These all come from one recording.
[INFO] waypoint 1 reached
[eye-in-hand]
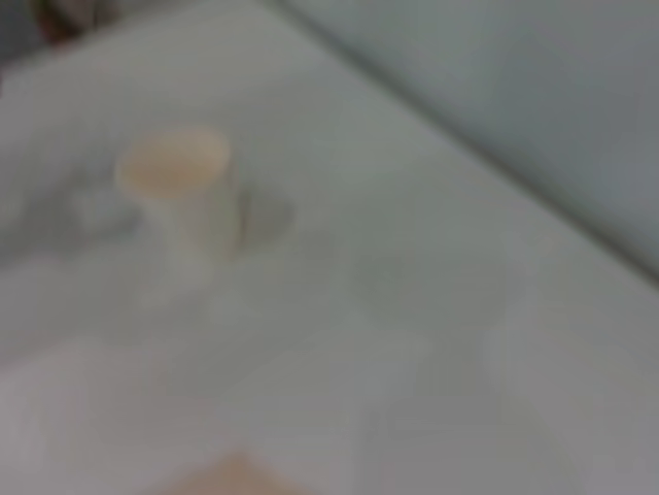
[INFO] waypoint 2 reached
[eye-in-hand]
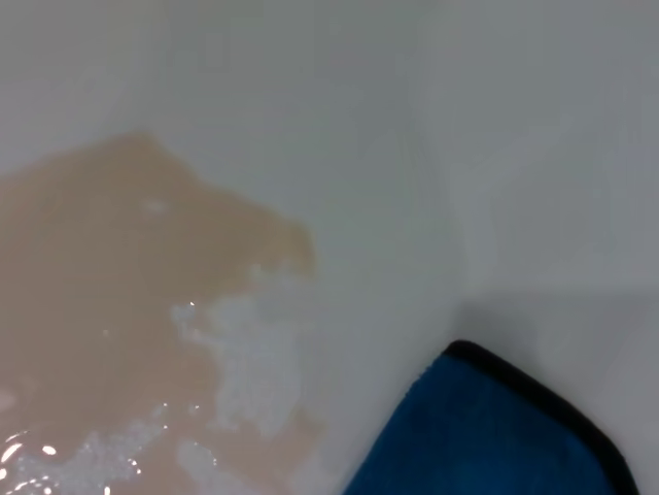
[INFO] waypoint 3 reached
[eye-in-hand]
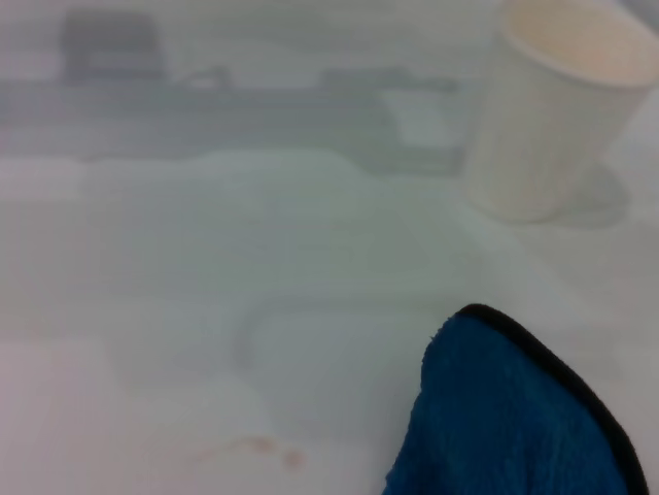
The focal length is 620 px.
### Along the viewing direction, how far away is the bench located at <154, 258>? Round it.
28 cm.

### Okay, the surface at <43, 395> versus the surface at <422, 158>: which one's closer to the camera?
The surface at <43, 395>.

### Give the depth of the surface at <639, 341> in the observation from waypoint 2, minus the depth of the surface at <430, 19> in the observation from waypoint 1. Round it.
-21 cm.

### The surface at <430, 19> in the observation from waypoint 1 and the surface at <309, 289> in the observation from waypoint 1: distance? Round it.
23 cm.

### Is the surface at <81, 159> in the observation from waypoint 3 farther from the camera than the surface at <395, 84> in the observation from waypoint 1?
No.

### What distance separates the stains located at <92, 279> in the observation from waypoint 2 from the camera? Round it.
25 cm.

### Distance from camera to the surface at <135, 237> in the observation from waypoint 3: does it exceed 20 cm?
Yes.

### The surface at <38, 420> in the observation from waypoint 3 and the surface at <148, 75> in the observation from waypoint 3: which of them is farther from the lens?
The surface at <148, 75> in the observation from waypoint 3.

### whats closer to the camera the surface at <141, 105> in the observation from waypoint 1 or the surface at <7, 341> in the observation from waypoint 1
The surface at <7, 341> in the observation from waypoint 1.

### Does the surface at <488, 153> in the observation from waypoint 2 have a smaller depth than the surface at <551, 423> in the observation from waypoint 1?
Yes.

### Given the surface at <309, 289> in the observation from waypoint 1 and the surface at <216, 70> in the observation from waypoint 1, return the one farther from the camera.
The surface at <216, 70> in the observation from waypoint 1.

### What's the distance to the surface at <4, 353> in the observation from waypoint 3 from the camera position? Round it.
24 cm.

